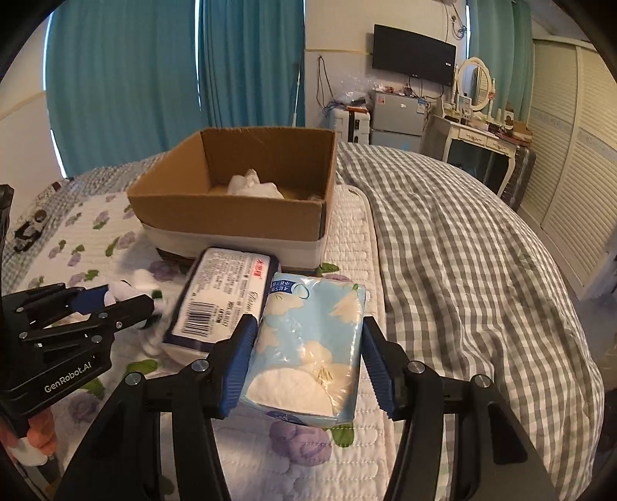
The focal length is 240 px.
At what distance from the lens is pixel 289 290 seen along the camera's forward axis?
0.120m

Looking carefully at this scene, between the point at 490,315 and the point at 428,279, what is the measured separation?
9.8 centimetres

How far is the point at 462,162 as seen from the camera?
1.730 m

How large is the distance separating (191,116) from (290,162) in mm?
1893

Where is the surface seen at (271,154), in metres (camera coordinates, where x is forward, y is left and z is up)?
(0.340, 0.056, 0.161)

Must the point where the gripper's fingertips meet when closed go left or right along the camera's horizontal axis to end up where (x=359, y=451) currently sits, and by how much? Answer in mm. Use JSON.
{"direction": "right", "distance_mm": 38}

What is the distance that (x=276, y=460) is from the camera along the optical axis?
123 millimetres

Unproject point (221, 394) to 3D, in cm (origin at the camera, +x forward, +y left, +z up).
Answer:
(6.5, 2.8, -4.4)

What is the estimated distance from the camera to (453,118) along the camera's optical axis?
137.0cm

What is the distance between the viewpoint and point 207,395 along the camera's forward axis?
0.209 ft

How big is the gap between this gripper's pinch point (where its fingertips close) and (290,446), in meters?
0.102

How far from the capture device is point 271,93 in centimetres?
172.1

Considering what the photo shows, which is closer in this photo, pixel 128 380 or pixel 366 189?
pixel 128 380

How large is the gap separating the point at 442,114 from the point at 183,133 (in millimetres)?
2097

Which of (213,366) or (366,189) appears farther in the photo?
(366,189)

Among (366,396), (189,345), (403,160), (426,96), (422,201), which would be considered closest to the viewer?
(189,345)

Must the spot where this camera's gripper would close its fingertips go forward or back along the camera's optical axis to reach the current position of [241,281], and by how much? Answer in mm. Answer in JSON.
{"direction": "forward", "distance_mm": 70}

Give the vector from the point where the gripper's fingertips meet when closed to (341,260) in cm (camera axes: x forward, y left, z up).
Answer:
(16.2, -4.1, 3.4)

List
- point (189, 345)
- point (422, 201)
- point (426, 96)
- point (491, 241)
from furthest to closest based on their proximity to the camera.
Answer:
point (426, 96) > point (422, 201) > point (491, 241) > point (189, 345)

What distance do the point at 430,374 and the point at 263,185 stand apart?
279mm

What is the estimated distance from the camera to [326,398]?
85mm

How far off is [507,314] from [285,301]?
0.283 m

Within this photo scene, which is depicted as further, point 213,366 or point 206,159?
point 206,159

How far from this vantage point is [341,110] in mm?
1428

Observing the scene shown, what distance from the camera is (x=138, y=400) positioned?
0.051 meters

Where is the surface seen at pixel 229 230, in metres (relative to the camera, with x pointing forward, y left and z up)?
(0.215, 0.074, 0.027)

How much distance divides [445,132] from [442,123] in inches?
4.17
